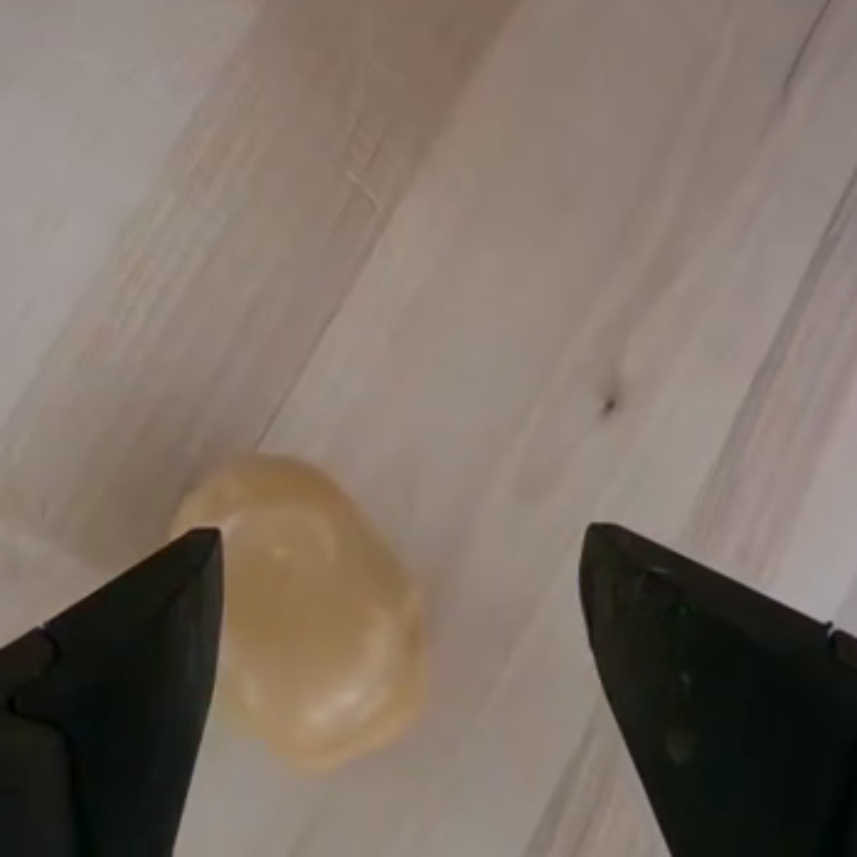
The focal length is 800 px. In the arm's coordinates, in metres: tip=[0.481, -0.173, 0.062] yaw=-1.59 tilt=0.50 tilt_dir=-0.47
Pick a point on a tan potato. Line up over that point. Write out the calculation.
Tan potato: at (323, 639)
Going straight down, the gripper lands at: (312, 543)
Error right in the picture ≈ 0.003 m
Error up in the picture ≈ -0.018 m
Picture right, in the arm's axes = (cos(yaw), sin(yaw)) = (cos(-1.59), sin(-1.59)) = (-0.019, -1.000)
Picture up, in the arm's axes = (-sin(yaw), cos(yaw)) = (1.000, -0.019)
Move = error right * picture right + error up * picture up = 0.003 * (-0.019, -1.000) + (-0.018) * (1.000, -0.019) = (-0.018, -0.003) m
New position = tip + move = (0.481, -0.173) + (-0.018, -0.003) = (0.463, -0.176) m
Distance to move = sqrt((-0.018)^2 + (-0.003)^2) = 0.018 m
Lined up before moving (within 0.02 m)? 0.018 < 0.02, so yes
